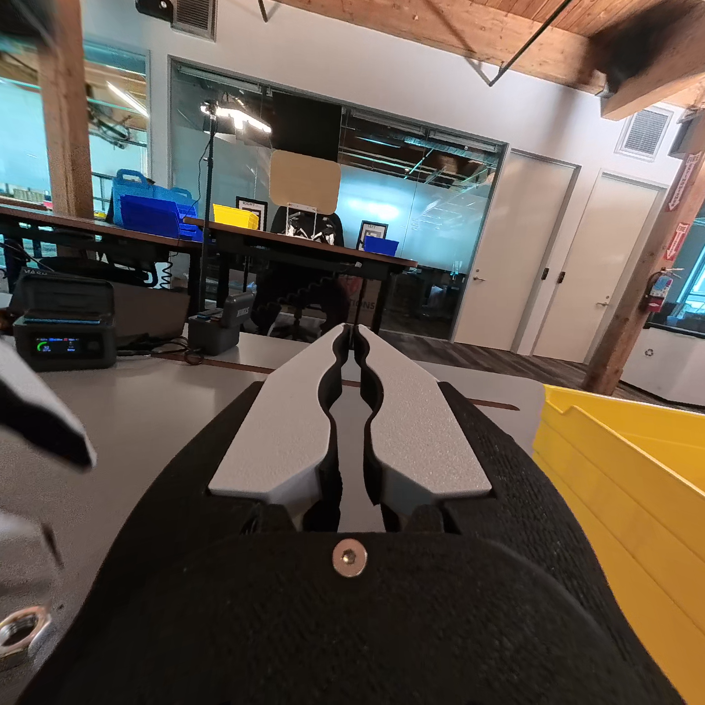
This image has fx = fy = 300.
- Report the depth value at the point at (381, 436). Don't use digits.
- Eight centimetres
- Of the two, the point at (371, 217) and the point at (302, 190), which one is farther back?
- The point at (371, 217)
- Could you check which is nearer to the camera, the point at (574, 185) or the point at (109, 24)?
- The point at (109, 24)
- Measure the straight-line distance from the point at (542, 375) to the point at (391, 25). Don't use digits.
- Three hundred ninety-five centimetres
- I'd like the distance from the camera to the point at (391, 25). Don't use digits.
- Two hundred ninety-five centimetres
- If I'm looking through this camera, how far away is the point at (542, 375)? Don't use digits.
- Three hundred thirty-two centimetres
